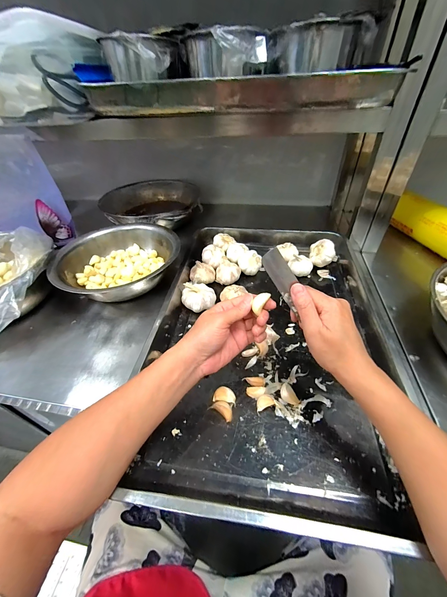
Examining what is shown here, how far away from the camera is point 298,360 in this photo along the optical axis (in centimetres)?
41.5

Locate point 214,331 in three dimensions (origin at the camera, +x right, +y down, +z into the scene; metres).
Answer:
(-0.011, 0.040, 0.293)

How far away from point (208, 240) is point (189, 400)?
440 mm

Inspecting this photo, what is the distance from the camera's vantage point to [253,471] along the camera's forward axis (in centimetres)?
30.6

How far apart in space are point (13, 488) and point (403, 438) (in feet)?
1.191

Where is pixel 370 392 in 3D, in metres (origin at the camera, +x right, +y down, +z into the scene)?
(0.149, 0.095, 0.244)

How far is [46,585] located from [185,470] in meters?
0.405

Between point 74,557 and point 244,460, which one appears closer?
point 244,460

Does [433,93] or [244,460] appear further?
[433,93]

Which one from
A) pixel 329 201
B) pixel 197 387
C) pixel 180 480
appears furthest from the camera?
pixel 329 201

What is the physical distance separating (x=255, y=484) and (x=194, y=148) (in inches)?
52.02

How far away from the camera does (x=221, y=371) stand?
0.411 meters

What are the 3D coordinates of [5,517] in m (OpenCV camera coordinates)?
(-0.187, 0.187, 0.207)

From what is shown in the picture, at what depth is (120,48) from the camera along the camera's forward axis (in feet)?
1.466

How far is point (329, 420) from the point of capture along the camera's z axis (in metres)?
0.344

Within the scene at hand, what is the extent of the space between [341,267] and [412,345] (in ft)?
0.730

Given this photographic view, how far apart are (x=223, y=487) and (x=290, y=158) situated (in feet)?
4.258

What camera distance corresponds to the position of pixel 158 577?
17.62 inches

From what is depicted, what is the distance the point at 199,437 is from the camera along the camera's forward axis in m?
0.339

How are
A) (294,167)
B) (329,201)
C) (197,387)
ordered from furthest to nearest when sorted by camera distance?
(294,167) → (329,201) → (197,387)

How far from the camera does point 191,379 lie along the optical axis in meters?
0.300

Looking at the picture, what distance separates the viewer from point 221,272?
1.806ft

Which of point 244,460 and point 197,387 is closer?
point 244,460
